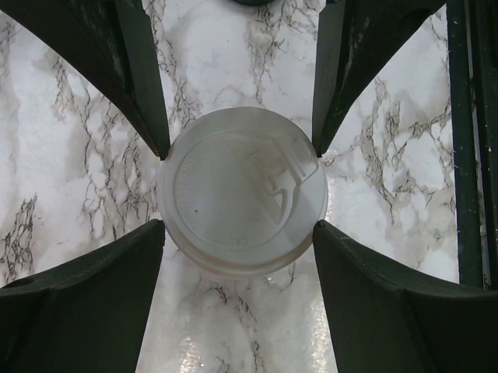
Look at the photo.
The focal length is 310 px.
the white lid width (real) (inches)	3.1
